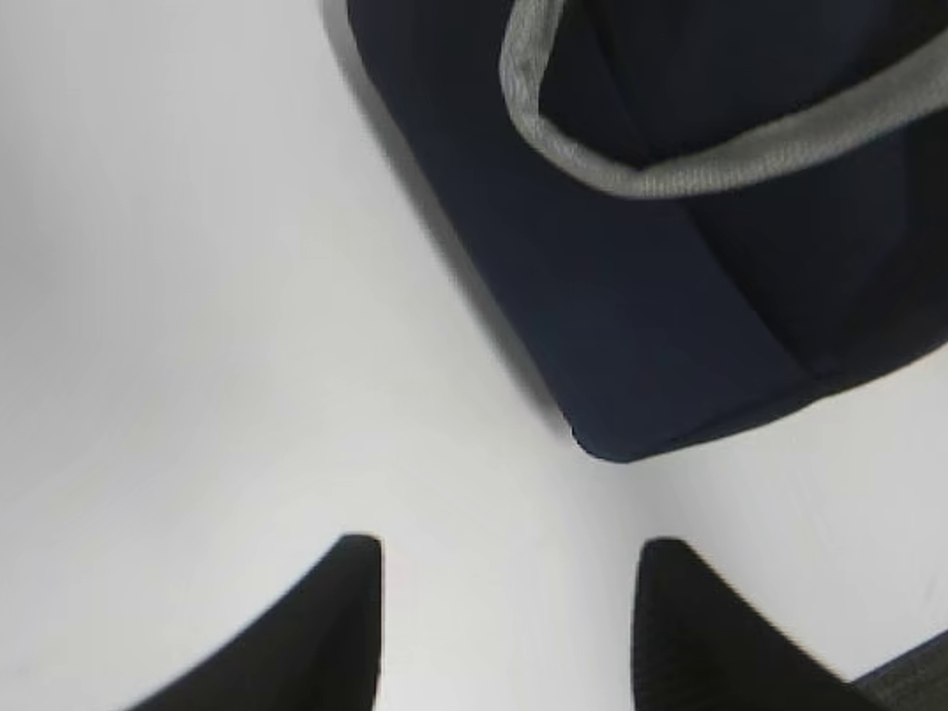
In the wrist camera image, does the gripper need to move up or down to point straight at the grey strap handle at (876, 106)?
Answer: up
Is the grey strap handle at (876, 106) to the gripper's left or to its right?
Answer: right
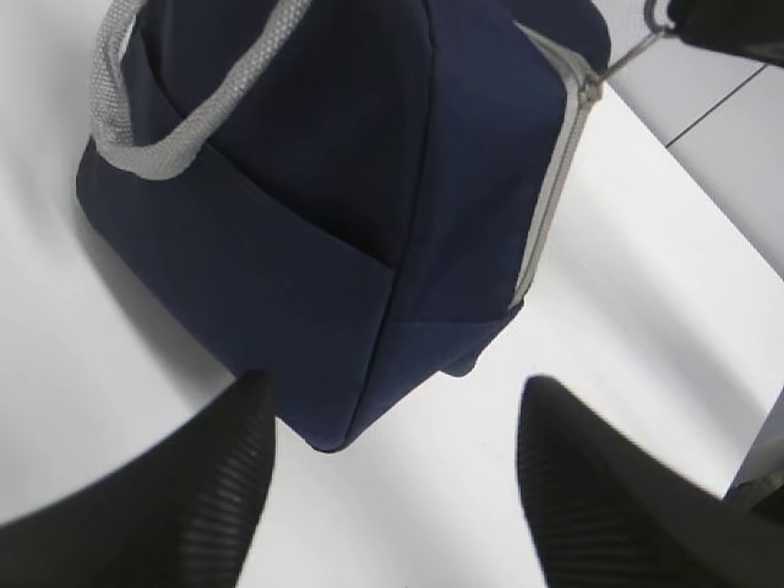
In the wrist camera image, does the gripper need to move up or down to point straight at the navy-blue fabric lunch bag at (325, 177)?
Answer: up
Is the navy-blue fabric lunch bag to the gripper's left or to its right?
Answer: left
